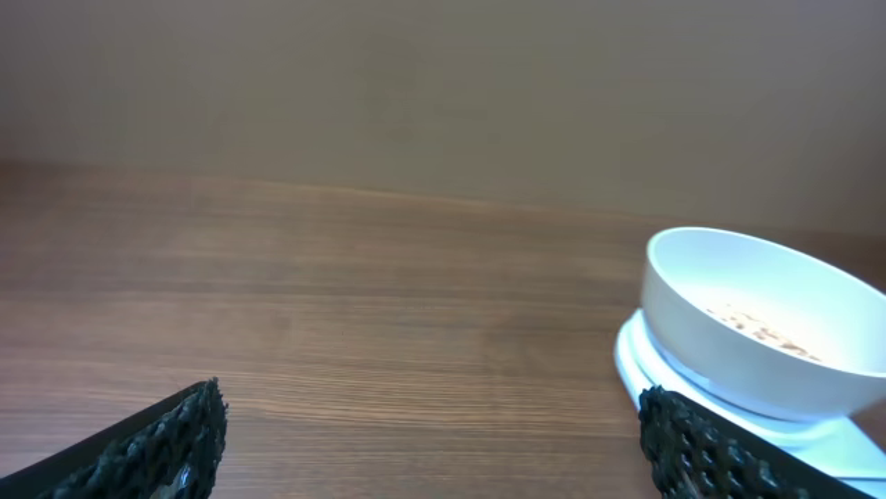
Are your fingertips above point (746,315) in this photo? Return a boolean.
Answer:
False
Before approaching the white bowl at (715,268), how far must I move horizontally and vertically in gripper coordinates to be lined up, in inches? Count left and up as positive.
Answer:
-9.0, -4.2
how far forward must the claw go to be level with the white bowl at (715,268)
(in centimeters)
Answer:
26.3
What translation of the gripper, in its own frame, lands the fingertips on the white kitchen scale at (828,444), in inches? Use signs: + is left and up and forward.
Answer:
-10.0, -6.7, 5.4
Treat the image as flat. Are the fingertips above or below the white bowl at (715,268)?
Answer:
Below
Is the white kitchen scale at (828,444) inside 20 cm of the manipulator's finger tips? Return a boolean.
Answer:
False
